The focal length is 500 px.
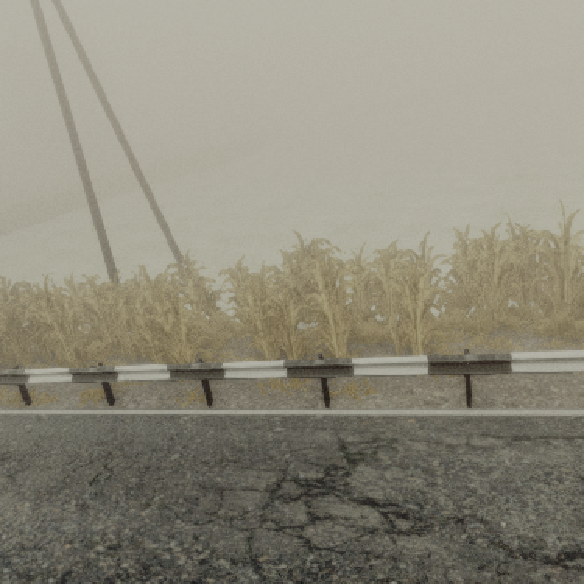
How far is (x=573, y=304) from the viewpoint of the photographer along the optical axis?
924cm

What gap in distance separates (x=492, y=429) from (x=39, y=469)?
6404 millimetres

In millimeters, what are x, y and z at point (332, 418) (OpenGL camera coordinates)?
(536, -1860, -7465)

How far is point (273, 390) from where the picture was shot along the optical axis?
344 inches

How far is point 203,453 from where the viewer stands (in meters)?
6.94

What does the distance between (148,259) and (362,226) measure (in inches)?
367

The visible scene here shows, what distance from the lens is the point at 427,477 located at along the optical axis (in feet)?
19.9

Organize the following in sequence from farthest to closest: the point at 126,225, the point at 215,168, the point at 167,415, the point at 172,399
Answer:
the point at 215,168 > the point at 126,225 > the point at 172,399 > the point at 167,415

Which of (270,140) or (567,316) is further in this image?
(270,140)

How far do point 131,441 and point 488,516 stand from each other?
16.1 feet

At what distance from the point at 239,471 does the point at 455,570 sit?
2.76 metres

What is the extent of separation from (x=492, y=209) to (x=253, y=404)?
14505mm

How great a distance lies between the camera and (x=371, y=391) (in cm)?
816

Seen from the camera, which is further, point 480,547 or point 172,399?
point 172,399

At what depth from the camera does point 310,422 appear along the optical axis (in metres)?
7.41

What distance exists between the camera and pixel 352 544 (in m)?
5.22

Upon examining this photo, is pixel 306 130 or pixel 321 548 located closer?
pixel 321 548

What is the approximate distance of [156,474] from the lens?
21.7ft

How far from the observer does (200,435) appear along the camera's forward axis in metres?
7.41

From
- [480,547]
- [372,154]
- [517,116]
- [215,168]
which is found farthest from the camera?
[215,168]

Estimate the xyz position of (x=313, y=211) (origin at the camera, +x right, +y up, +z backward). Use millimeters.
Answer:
(856, 3901, -24728)
